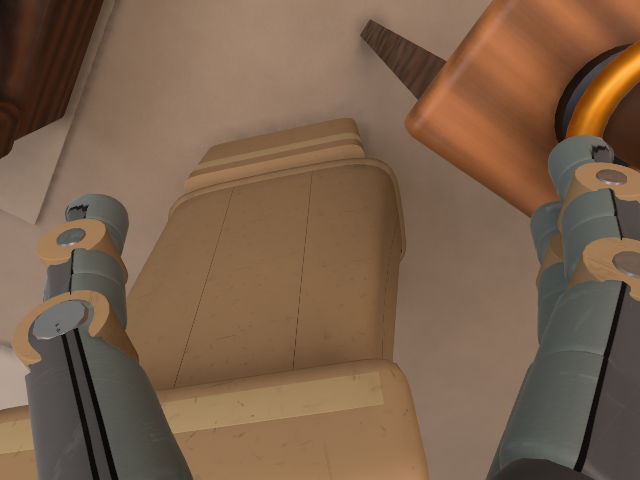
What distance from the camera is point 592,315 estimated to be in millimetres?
61

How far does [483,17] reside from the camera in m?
0.30

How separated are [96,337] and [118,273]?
0.97 inches

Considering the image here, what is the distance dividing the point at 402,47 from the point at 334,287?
32.9 centimetres

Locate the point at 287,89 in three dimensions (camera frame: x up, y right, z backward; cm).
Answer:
(37.2, -8.0, -105.8)

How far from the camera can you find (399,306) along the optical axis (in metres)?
1.40

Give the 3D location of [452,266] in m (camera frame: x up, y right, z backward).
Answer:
(-0.082, 0.409, -1.320)

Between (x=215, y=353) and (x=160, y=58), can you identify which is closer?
(x=215, y=353)

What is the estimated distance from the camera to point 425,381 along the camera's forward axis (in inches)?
61.96

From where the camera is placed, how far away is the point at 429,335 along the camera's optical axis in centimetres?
146.1

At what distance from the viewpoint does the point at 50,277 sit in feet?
0.30

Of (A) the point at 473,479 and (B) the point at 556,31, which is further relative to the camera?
(A) the point at 473,479

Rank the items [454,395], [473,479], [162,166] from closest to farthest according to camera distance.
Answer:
[162,166], [454,395], [473,479]

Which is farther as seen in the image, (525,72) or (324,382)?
(324,382)

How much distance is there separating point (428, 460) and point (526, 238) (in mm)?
1097

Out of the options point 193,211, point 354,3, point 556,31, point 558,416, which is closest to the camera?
point 558,416

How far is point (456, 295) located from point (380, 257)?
800 millimetres

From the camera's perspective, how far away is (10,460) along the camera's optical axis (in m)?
0.35

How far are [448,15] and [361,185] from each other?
485 mm

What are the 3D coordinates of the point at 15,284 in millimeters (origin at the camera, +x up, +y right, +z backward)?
(-141, -967, -1358)

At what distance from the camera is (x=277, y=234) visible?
70.7cm

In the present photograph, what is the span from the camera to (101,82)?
3.448 feet

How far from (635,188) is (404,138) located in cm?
107.7
